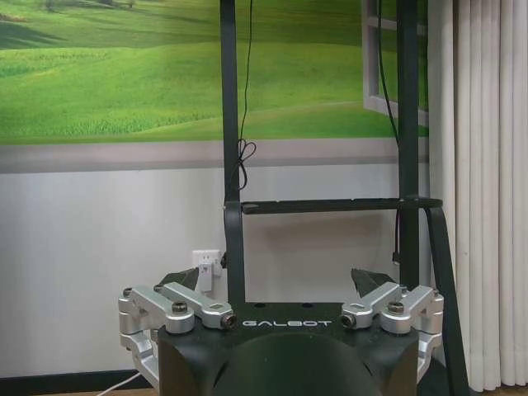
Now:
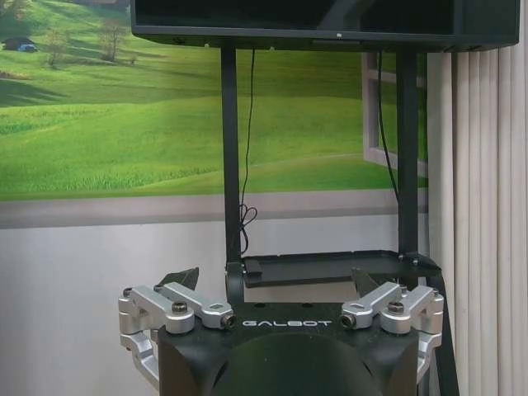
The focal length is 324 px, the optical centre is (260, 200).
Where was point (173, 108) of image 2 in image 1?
[172, 53]
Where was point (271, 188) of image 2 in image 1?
[270, 135]
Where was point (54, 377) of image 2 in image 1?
[52, 325]
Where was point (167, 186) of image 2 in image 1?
[166, 132]
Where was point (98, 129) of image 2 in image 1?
[96, 74]
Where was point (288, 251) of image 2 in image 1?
[287, 199]
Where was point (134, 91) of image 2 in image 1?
[132, 35]
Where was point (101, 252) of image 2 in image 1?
[99, 199]
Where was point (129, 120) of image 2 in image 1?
[127, 64]
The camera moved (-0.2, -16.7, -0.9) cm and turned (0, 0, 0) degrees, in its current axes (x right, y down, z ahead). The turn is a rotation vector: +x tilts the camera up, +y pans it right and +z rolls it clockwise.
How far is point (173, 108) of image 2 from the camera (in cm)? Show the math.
Same point in image 1: (172, 53)
Lens distortion: small
With the camera's turn undone = (172, 53) rotated by (0, 0, 0) degrees = (172, 53)
Disparity in y = 53 - 108 = -55 px
Pixels from centre = 53 - 200 = -147 px
Depth = (focal length × move down - pixels from centre × move ahead) / disparity = (324 × (-16.7) - (-147) × (-0.9)) / (-55) = (-5410.8 - 132.3) / (-55) = -5543.1 / (-55) = 100.8 cm
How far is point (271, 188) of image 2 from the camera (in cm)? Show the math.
Same point in image 1: (270, 135)
Lens distortion: small
With the camera's turn undone = (270, 135) rotated by (0, 0, 0) degrees = (270, 135)
Disparity in y = 135 - 188 = -53 px
Pixels from centre = 135 - 200 = -65 px
Depth = (focal length × move down - pixels from centre × move ahead) / disparity = (324 × (-16.7) - (-65) × (-0.9)) / (-53) = (-5410.8 - 58.5) / (-53) = -5469.3 / (-53) = 103.2 cm
